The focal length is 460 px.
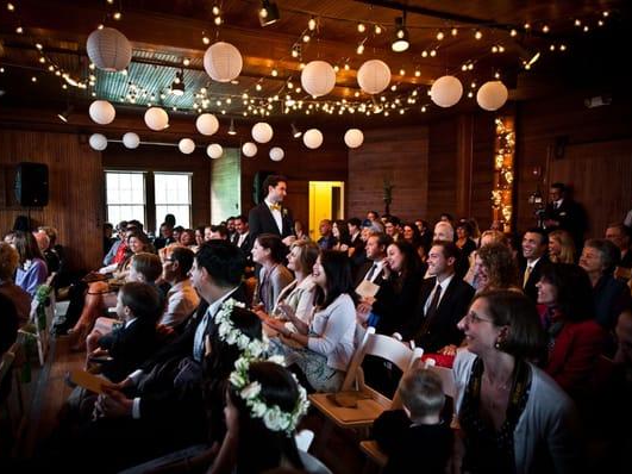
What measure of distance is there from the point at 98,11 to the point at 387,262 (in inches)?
152

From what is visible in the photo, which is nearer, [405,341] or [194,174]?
[405,341]

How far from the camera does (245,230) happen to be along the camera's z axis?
8.74m

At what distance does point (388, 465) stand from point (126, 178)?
43.1 ft

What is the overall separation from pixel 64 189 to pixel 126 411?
28.6 ft

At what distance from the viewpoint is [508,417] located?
65.5 inches

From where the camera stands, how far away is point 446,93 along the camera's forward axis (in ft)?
15.2

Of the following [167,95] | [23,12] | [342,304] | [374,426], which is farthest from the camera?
[167,95]

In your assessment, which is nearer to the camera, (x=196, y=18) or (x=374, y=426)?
(x=374, y=426)

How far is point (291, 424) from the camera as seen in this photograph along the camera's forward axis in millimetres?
1345

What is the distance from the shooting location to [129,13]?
15.5 ft

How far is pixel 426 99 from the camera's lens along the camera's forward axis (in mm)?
8488

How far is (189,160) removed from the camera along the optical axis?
1376 cm

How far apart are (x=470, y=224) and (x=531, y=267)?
287cm

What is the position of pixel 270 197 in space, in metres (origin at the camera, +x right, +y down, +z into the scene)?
(-0.51, -0.44, 5.08)

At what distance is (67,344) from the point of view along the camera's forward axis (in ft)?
17.1

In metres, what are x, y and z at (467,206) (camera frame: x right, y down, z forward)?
(3.20, -0.64, 9.79)

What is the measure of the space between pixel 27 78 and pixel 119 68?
462 cm

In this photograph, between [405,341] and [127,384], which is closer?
[127,384]

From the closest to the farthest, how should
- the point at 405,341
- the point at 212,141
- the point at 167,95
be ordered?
the point at 405,341
the point at 167,95
the point at 212,141

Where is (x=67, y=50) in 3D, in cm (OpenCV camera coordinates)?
(-310, -232, 561)

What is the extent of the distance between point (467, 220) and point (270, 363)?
6069 millimetres

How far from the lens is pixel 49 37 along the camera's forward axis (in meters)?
4.74
